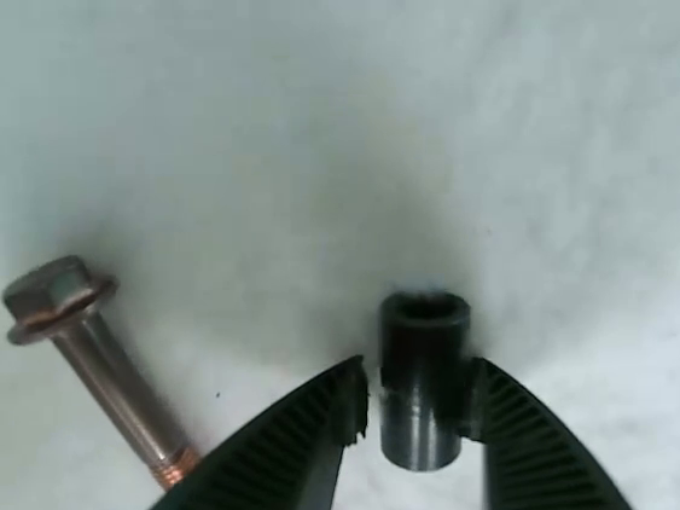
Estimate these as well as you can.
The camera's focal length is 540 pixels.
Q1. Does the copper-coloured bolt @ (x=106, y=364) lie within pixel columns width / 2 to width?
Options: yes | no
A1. no

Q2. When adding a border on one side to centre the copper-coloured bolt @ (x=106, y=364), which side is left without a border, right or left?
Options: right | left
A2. right

